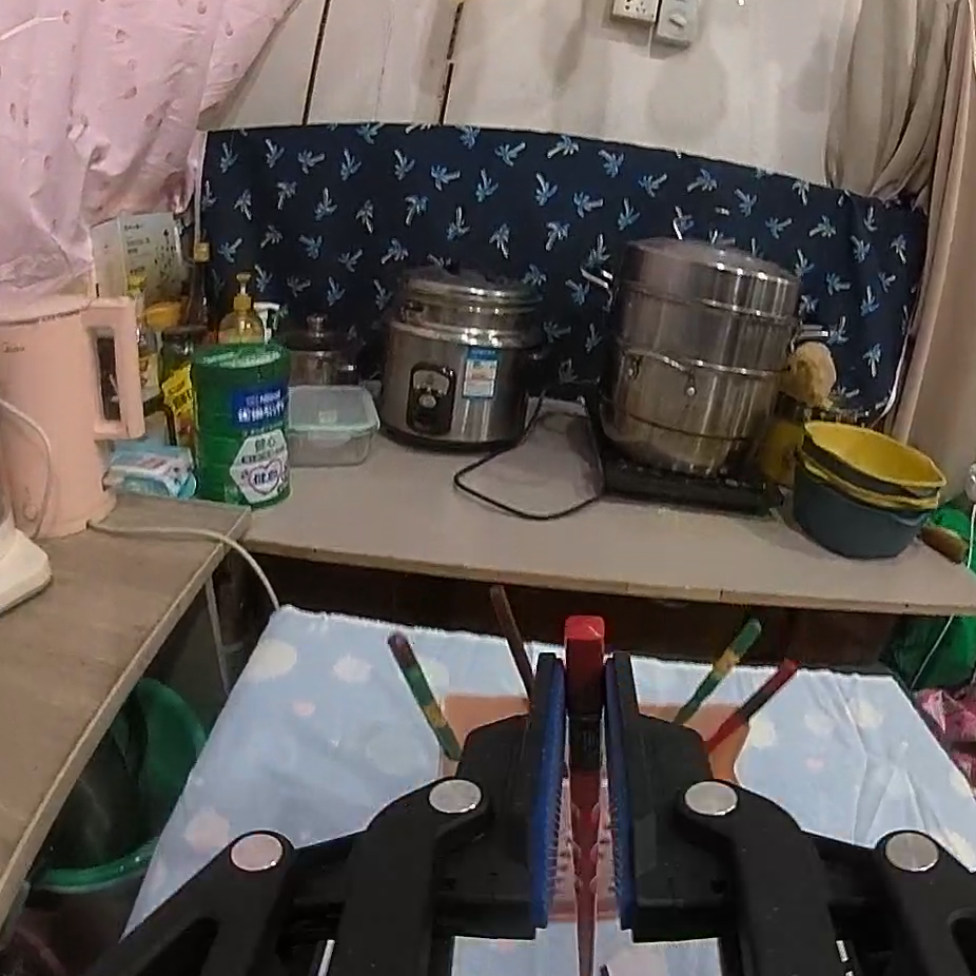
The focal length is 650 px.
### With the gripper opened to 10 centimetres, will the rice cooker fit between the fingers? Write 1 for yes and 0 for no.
0

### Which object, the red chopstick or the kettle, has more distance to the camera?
The kettle.

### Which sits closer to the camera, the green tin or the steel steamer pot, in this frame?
The green tin.

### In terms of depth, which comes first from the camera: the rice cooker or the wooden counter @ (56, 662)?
The wooden counter.

